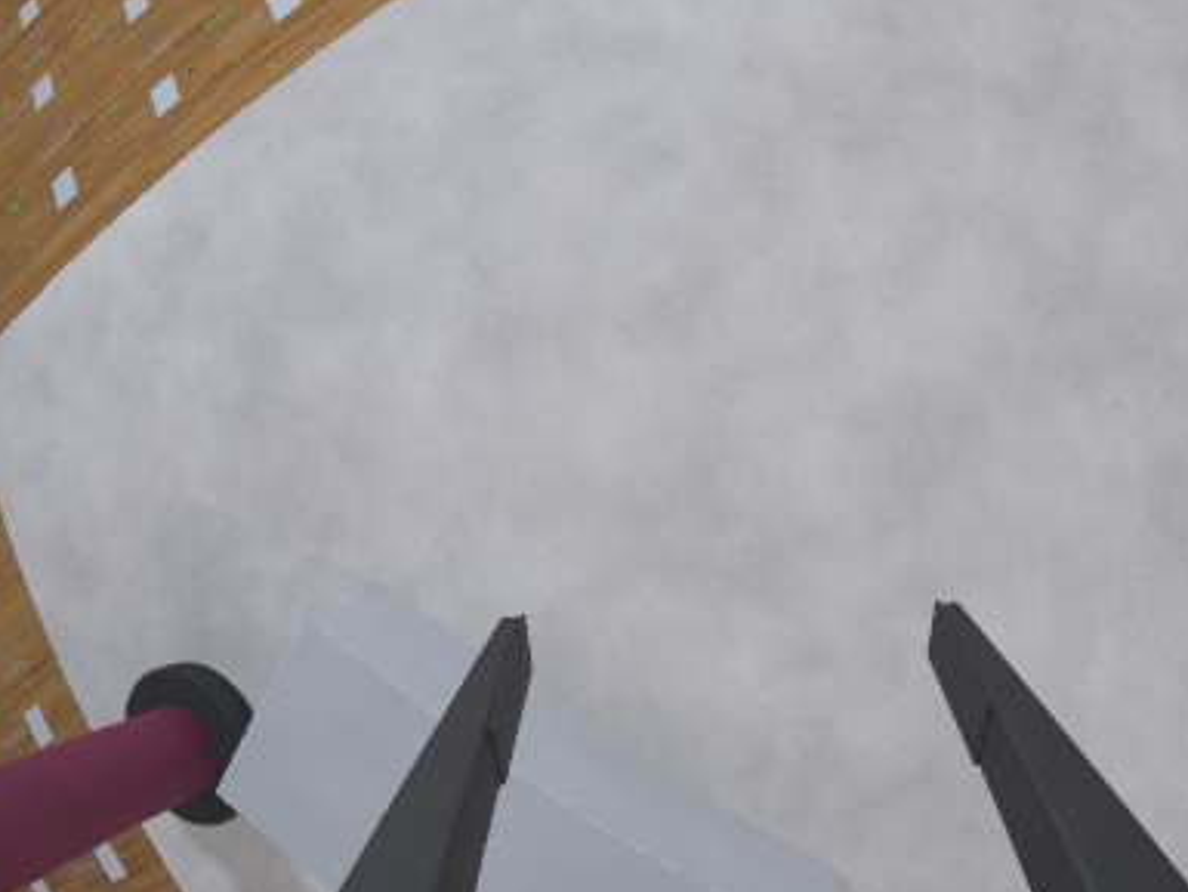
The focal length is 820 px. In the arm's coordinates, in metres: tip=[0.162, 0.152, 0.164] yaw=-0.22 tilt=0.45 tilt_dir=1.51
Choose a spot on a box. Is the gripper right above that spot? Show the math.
Box: pixel (572, 865)
Going straight down, the gripper lands at: (739, 563)
Error right in the picture: about -0.061 m
Error up in the picture: about -0.107 m
Picture right, in the arm's axes = (cos(yaw), sin(yaw)) = (cos(-0.22), sin(-0.22)) = (0.976, -0.218)
Picture up, in the arm's axes = (-sin(yaw), cos(yaw)) = (0.218, 0.976)
Move = error right * picture right + error up * picture up = -0.061 * (0.976, -0.218) + (-0.107) * (0.218, 0.976) = (-0.083, -0.091) m
New position = tip + move = (0.162, 0.152) + (-0.083, -0.091) = (0.079, 0.061) m
Length of the move = sqrt((-0.083)^2 + (-0.091)^2) = 0.123 m
Lined up (within 0.02 m)? 0.123 >= 0.02, so no
